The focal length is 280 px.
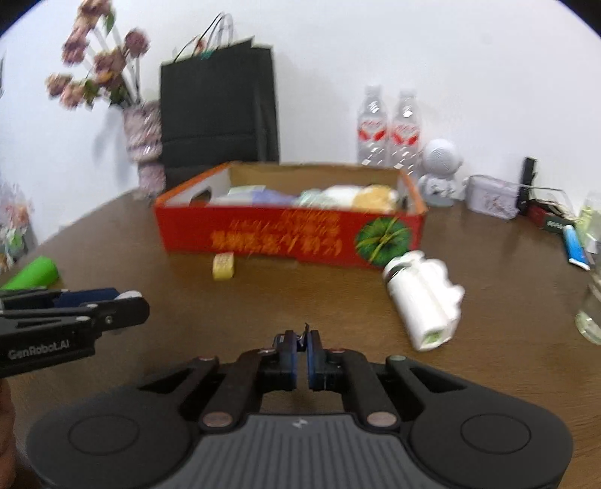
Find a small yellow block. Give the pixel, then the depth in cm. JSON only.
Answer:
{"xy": [224, 266], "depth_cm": 29.5}

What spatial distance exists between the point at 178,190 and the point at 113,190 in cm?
66.4

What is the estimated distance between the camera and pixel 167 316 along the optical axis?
24.3 cm

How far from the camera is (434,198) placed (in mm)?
501

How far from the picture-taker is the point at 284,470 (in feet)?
0.133

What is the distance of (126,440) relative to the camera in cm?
4.1

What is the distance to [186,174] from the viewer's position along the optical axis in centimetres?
55.3

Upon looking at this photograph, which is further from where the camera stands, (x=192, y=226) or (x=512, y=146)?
(x=512, y=146)

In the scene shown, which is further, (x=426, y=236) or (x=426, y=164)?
(x=426, y=164)

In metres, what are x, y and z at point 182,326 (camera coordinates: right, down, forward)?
(-0.109, 0.051, 0.232)

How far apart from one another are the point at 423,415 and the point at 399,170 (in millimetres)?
453

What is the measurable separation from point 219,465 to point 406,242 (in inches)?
10.59

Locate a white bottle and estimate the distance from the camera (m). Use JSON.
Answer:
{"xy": [420, 298], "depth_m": 0.214}

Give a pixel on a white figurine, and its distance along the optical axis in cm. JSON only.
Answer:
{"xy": [439, 173], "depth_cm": 47.2}

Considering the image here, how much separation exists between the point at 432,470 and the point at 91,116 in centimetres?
113.1

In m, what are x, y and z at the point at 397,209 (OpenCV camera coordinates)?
(0.127, -0.082, 0.357)

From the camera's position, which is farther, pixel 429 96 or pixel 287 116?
pixel 287 116

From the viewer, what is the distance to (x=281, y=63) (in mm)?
484

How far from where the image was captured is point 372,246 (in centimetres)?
28.4

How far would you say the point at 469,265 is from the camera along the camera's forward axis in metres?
0.309

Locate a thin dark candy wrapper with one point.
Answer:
(303, 333)

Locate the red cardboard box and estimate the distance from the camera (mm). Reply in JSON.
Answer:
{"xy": [286, 239], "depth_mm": 302}
